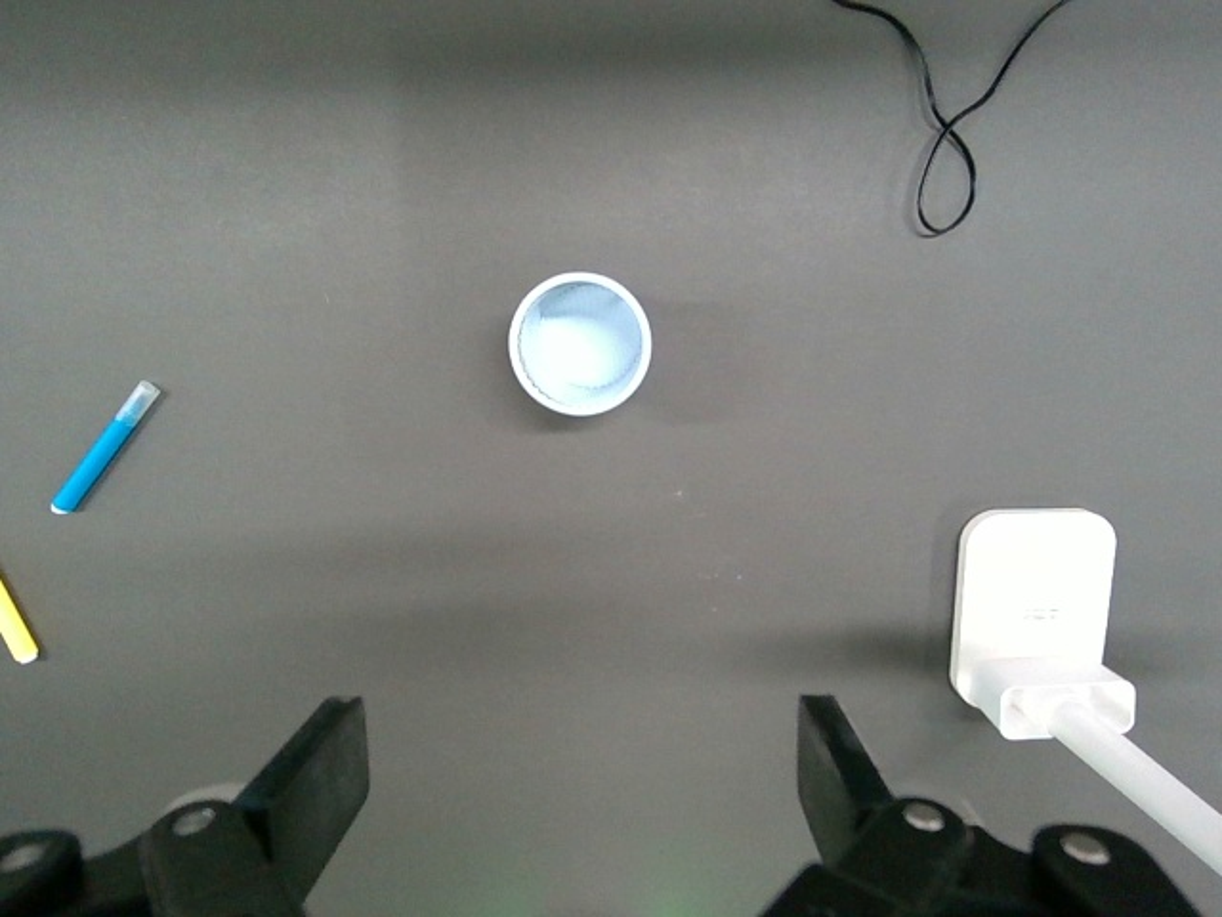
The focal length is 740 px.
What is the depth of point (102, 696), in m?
0.63
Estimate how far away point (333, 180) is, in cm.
54.4
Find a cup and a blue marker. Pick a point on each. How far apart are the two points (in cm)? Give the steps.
Cup: at (579, 333), depth: about 55.9 cm
Blue marker: at (100, 457), depth: about 57.8 cm
Offset in the image plane: about 39.1 cm
Depth offset = 57.8 - 55.9 = 1.9 cm
Straight-line distance = sqrt(offset in the image plane^2 + depth offset^2) = sqrt(39.1^2 + 1.9^2) = 39.1 cm
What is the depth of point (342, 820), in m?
0.14
